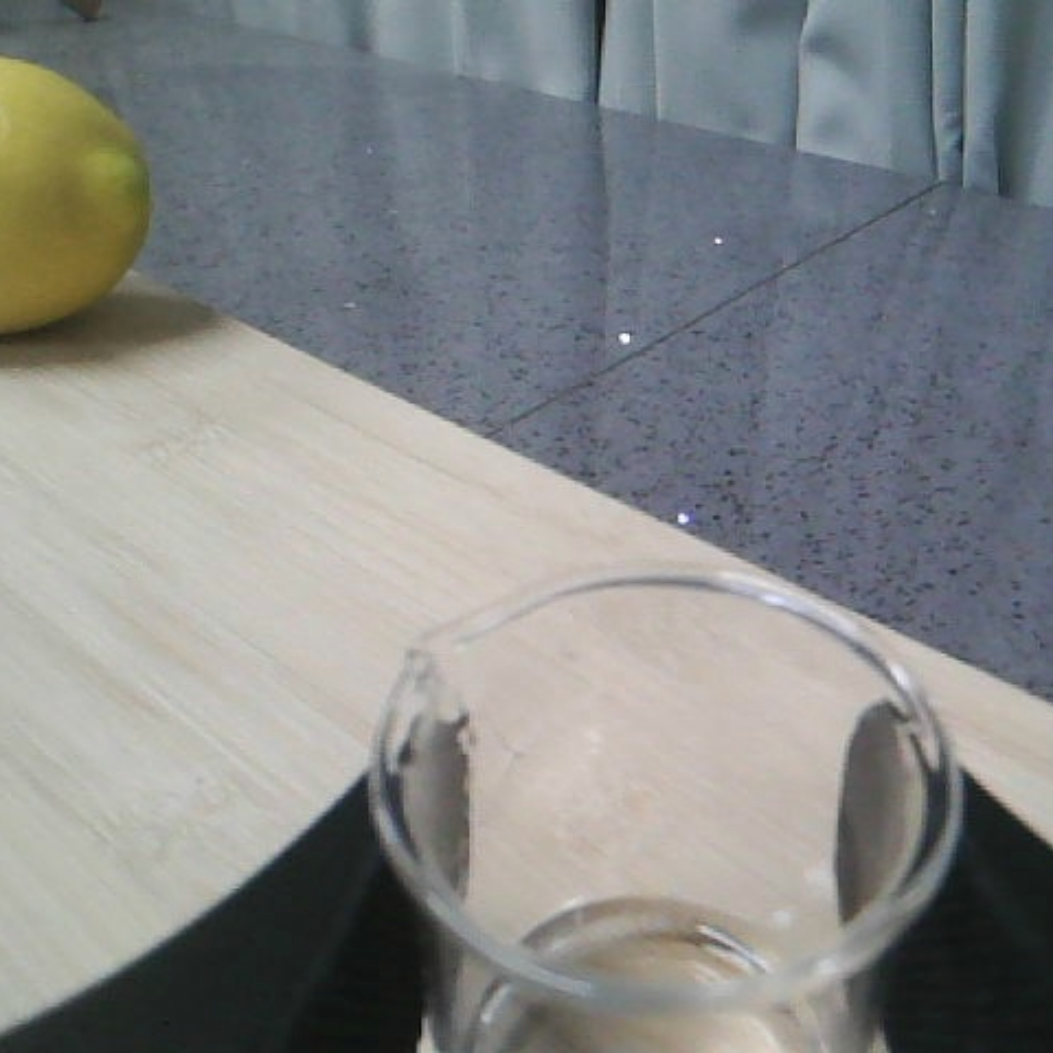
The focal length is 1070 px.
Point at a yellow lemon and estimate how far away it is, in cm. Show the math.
Position in the image: (36, 194)
Edges: (54, 73), (54, 321)
Apparent span = 321 - 73 = 248 px
Real span ≈ 5.9 cm
Distance from the camera = focal length × real span / apparent span = 1070 × 5.9 / 248 = 25.5 cm
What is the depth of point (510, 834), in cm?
12.2
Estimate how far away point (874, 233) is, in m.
0.435
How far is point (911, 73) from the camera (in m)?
0.483
